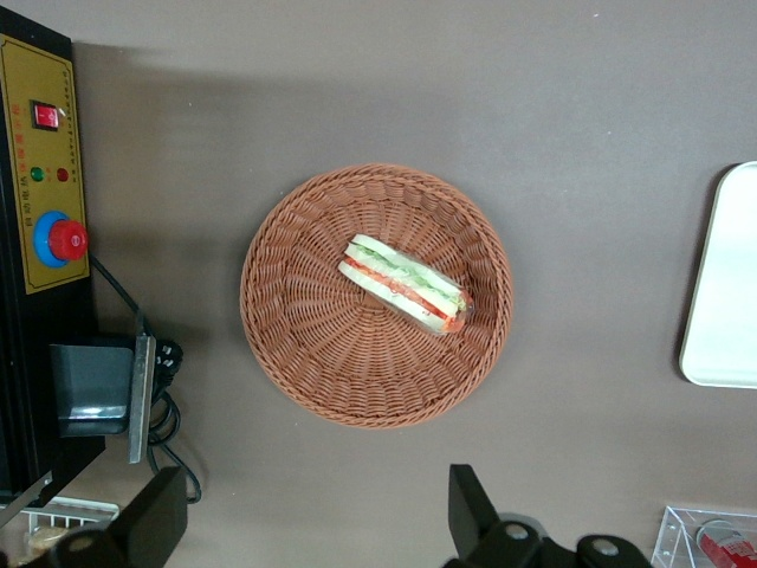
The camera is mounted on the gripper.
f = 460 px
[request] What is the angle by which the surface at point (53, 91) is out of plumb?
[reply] 2 deg
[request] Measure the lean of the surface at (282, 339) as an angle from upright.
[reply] 34 deg
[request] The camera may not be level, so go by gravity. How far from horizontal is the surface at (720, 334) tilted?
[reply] 2 deg
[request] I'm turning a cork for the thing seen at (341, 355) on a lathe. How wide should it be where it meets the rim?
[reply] 27.2 centimeters
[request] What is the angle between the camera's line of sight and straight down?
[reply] 12 deg
